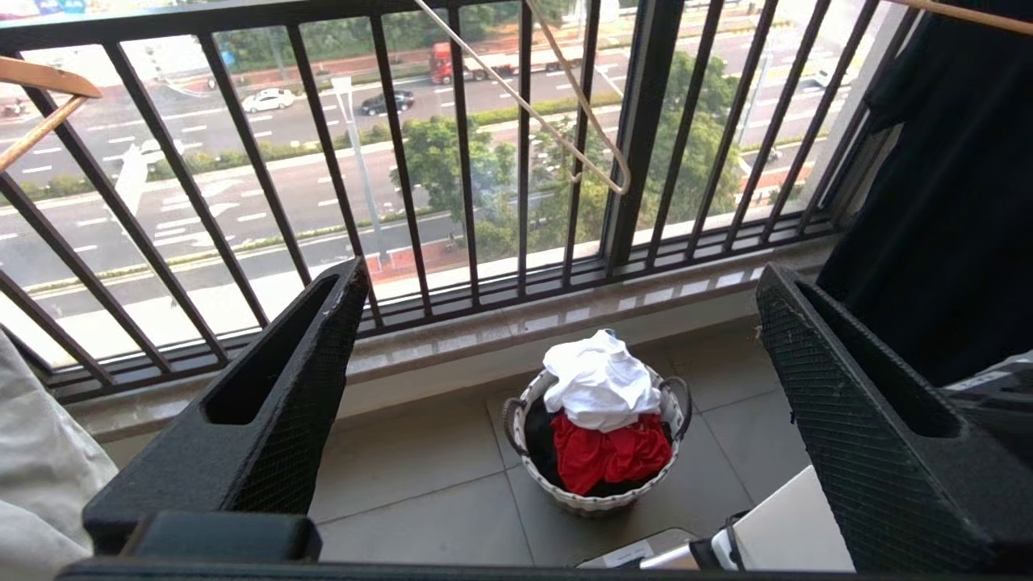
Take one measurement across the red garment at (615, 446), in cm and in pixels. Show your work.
True size ≈ 24.5 cm
Edges: (557, 455), (667, 440)
Apparent size = √((667 - 557)² + (455 - 440)²) = 111 px
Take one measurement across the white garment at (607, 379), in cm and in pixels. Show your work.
True size ≈ 25.0 cm
Edges: (544, 401), (645, 367)
Apparent size = √((645 - 544)² + (401 - 367)²) = 107 px
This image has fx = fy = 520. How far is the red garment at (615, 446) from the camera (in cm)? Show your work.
Distance = focal length × true size / apparent size = 520 × 24.5 / 111 = 114.8 cm
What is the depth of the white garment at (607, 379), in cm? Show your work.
Distance = focal length × true size / apparent size = 520 × 25.0 / 107 = 121.5 cm
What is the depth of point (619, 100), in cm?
117.6
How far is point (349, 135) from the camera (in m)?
1.019
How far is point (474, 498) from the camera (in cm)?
146.3
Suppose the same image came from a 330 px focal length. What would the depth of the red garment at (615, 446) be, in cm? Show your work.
Distance = focal length × true size / apparent size = 330 × 24.5 / 111 = 72.8 cm
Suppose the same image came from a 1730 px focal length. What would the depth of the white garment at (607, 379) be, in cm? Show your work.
Distance = focal length × true size / apparent size = 1730 × 25.0 / 107 = 404.2 cm
